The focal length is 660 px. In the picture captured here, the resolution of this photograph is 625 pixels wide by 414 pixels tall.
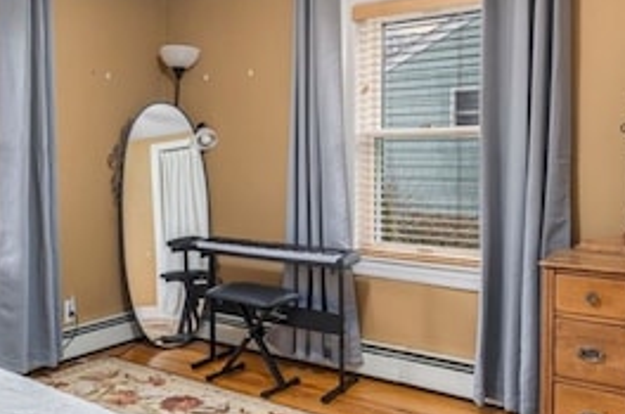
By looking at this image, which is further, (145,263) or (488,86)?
(145,263)

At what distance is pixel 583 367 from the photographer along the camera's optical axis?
275 centimetres

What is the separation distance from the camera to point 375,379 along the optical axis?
3.79 metres

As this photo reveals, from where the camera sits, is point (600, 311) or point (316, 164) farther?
point (316, 164)

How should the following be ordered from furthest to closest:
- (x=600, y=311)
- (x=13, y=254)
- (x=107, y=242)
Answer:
(x=107, y=242), (x=13, y=254), (x=600, y=311)

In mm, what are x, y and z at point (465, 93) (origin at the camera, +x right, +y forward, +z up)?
(751, 3577, 599)

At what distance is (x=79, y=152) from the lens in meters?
3.78

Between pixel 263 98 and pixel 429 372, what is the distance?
179 centimetres

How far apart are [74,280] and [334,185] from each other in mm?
1634

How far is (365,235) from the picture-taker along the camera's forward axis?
12.7 ft

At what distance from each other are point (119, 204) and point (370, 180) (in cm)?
156

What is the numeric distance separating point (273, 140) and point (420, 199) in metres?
0.92

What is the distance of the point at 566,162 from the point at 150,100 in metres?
2.47

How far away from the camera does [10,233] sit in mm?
3253

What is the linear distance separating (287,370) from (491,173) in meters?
1.54

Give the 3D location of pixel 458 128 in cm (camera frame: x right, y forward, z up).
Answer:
(71, 358, 41)

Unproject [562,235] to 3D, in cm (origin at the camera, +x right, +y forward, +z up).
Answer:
(107, 322, -11)

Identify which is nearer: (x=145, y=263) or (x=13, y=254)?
(x=13, y=254)

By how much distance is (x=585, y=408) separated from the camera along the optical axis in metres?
2.76

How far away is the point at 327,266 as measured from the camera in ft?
11.4

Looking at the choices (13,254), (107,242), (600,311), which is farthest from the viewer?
(107,242)

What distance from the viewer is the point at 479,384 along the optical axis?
3427mm

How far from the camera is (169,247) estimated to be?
394 cm
